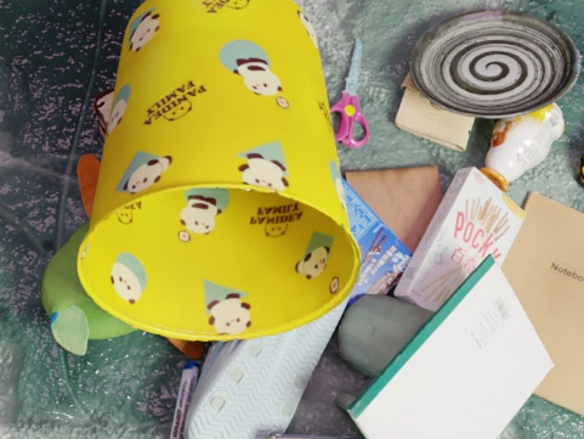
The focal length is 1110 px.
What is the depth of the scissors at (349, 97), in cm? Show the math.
Edges: (355, 40), (363, 147)
Real span across the line of sight ≈ 11.5 cm
Span in pixels = √((363 - 355)² + (147 - 40)²) = 107 px
Depth = focal length × real span / span in pixels = 1110 × 11.5 / 107 = 119.3 cm
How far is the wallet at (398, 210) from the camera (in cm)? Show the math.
Edges: (344, 176), (440, 176)
Real span across the line of sight ≈ 10.0 cm
Span in pixels = 440 - 344 = 96 px
Depth = focal length × real span / span in pixels = 1110 × 10.0 / 96 = 115.6 cm
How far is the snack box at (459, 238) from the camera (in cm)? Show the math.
Edges: (496, 185), (430, 310)
Real span across the line of sight ≈ 14.4 cm
Span in pixels = √((496 - 430)² + (310 - 185)²) = 141 px
Depth = focal length × real span / span in pixels = 1110 × 14.4 / 141 = 113.4 cm
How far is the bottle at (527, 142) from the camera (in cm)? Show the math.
Edges: (486, 175), (556, 104)
Real span across the line of sight ≈ 10.5 cm
Span in pixels = √((556 - 486)² + (175 - 104)²) = 100 px
Depth = focal length × real span / span in pixels = 1110 × 10.5 / 100 = 116.5 cm
